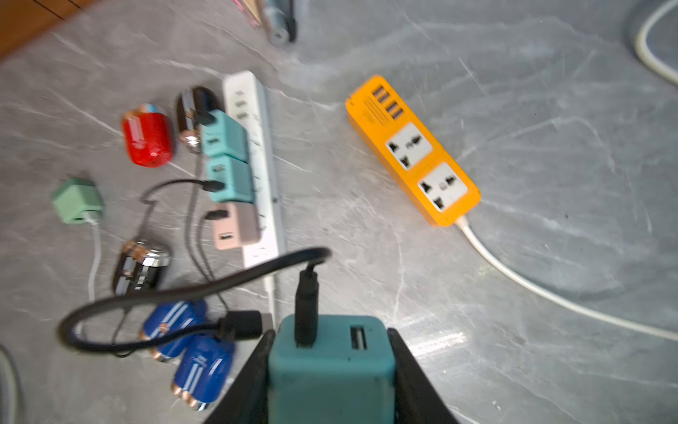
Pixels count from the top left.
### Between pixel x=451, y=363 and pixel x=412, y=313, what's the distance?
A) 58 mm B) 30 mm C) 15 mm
A

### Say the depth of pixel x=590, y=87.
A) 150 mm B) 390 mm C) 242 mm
C

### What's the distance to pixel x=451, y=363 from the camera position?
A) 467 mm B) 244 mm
B

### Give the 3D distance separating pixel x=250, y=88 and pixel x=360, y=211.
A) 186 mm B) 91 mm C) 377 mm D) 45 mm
A

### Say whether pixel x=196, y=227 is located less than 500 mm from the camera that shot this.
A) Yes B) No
A

